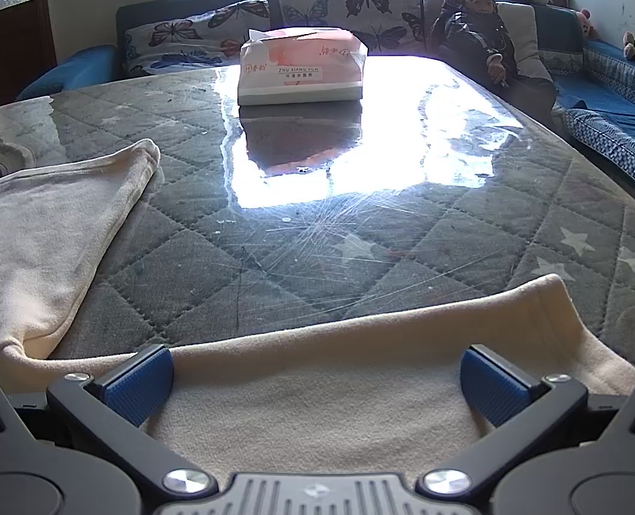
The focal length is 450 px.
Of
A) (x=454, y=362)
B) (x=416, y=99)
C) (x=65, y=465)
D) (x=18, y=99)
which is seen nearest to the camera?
(x=65, y=465)

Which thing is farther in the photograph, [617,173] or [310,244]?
[617,173]

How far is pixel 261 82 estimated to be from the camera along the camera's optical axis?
1.272ft

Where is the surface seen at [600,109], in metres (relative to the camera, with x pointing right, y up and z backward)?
(1.106, 0.568, -1.404)

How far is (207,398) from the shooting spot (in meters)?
0.145

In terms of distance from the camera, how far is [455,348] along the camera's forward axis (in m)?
0.156

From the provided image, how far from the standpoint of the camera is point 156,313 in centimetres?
18.4

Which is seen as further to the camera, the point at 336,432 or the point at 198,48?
the point at 198,48

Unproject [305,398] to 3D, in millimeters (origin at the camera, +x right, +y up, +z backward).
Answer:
(-4, -48, -145)

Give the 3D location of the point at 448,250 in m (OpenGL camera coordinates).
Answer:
(0.066, 0.004, -0.217)

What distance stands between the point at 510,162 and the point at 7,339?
0.321 m

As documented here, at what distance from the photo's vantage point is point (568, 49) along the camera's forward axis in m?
1.847

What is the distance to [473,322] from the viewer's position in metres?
0.160

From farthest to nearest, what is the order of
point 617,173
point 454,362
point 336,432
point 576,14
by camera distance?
point 576,14 > point 617,173 > point 454,362 > point 336,432

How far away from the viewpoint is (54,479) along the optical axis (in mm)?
48

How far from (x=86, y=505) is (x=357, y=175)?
10.18 inches

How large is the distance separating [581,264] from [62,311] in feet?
0.829

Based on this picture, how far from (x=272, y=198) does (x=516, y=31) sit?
78.32 inches

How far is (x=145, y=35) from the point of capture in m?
1.545

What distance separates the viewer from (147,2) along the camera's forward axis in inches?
61.88

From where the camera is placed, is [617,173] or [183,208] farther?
[617,173]

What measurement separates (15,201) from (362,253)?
245 mm

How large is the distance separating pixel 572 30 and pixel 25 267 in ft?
8.312
